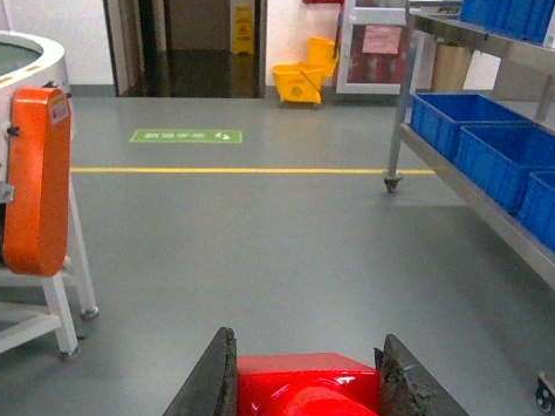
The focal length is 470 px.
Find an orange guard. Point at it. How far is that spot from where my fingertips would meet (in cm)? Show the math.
Where the fingertips would meet: at (299, 354), depth ≈ 10.1 cm
Orange guard: at (35, 234), depth ≈ 106.8 cm
Ahead = object depth − fingertip depth = 106.8 − 10.1 = 96.7 cm
Right of the fingertips ≈ -51.1 cm
Down from the fingertips ≈ -5.2 cm
Straight-line distance = √(ahead² + right² + down²) = √(96.7² + (-51.1)² + (-5.2)²) = 109.5 cm
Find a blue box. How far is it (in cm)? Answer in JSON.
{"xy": [439, 113], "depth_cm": 200.8}
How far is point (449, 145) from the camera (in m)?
1.936
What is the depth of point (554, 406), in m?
1.302
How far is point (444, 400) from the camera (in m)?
0.074
